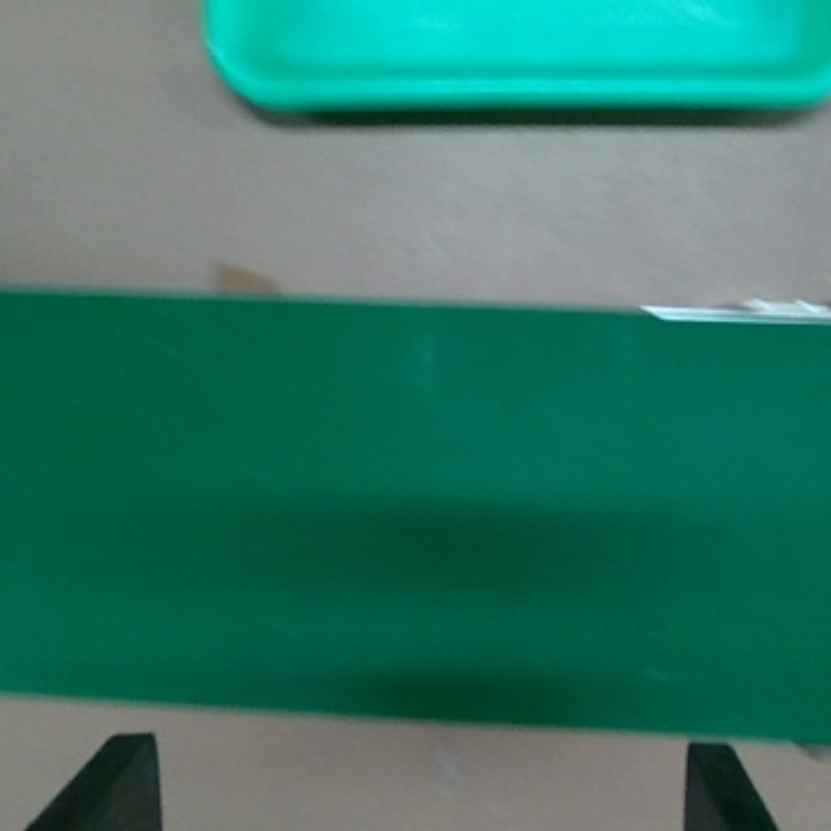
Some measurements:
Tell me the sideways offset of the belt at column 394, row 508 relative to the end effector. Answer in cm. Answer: 2.1 cm left, roughly.
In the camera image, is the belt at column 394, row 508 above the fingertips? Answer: Yes.
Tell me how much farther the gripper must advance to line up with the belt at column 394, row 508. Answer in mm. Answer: The belt at column 394, row 508 is 149 mm ahead.
